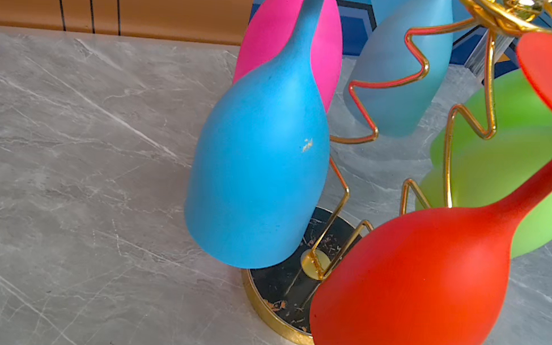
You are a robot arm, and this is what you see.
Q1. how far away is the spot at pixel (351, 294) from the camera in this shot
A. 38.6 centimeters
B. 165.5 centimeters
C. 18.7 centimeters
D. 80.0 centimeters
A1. C.

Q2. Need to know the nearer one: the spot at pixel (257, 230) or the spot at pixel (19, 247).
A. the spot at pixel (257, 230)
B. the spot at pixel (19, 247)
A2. A.

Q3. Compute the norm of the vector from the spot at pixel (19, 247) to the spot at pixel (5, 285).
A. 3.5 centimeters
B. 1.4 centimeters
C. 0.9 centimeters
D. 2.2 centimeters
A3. A.

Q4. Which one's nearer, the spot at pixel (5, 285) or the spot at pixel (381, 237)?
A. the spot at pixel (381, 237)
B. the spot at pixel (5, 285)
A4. A.

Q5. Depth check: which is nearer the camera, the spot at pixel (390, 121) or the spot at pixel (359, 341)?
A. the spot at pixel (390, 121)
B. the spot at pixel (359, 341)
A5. B.

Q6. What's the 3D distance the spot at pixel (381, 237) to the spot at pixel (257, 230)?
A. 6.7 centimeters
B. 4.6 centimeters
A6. A.

